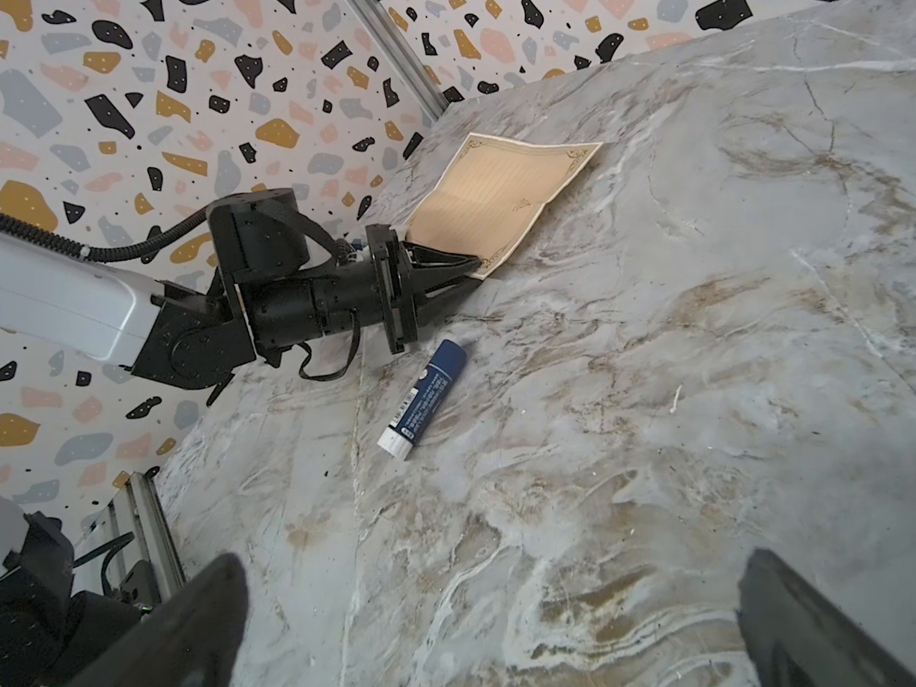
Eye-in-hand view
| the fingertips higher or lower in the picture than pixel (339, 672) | Higher. |
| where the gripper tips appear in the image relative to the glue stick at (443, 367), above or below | Below. |
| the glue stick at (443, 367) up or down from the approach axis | Down. |
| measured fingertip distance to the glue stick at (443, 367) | 33 cm. |
